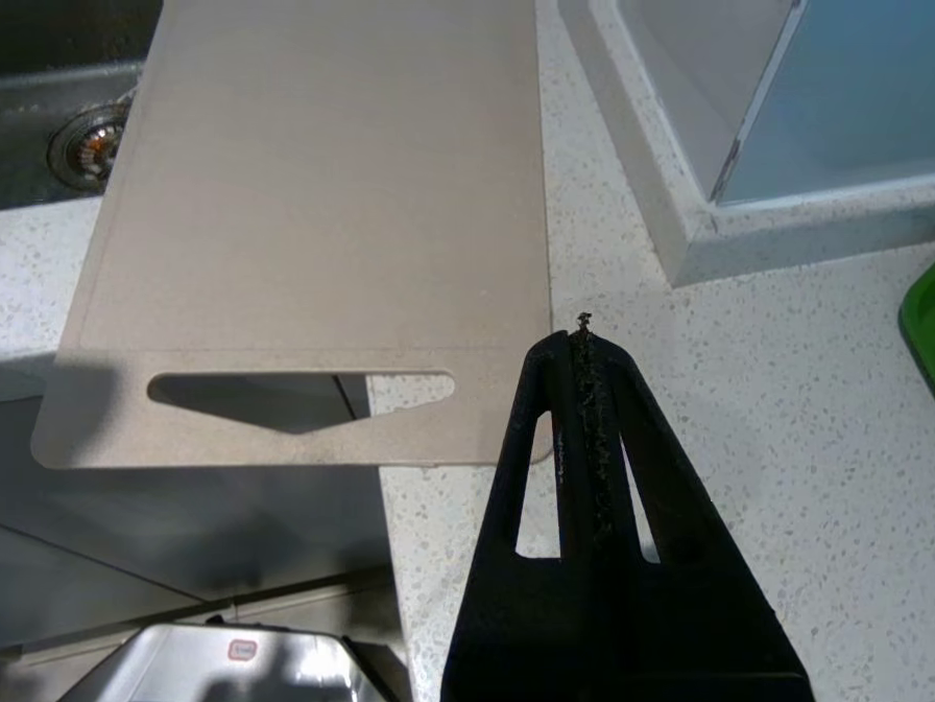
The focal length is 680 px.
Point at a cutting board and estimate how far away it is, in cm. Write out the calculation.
Location: (322, 231)
Edges: (95, 233), (545, 233)
Size in the image = 545 - 95 = 450 px
True size ≈ 24.7 cm
Distance from the camera = focal length * true size / size in the image = 680 * 24.7 / 450 = 37.3 cm
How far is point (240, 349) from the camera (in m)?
0.339
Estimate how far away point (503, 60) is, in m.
0.427
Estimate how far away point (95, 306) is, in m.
0.349
